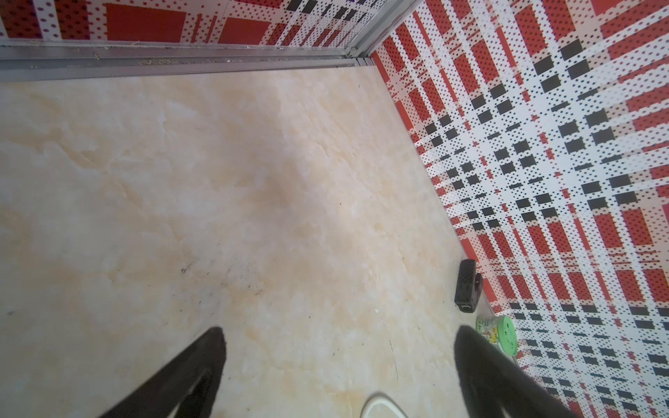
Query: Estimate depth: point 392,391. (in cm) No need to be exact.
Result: ~30 cm.
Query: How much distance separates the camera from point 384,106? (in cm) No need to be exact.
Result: ~48 cm.
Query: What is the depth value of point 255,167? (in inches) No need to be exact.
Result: ~10 in.
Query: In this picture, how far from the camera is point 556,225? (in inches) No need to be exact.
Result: ~19 in.
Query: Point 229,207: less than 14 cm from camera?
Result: No.
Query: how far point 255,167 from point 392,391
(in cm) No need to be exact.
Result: ~30 cm.
